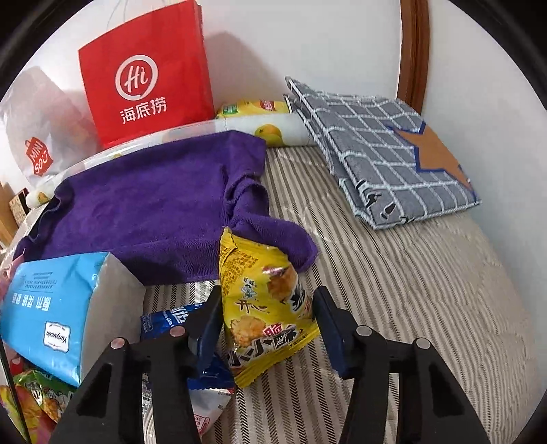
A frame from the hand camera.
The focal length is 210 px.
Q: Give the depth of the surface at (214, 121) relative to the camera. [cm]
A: 27.5 cm
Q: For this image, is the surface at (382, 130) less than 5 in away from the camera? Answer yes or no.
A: no
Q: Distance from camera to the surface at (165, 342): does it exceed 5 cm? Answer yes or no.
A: yes
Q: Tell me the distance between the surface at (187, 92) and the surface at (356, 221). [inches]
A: 12.2 in
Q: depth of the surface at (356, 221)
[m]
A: 0.196 m
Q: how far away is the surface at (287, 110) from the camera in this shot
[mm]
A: 346 mm
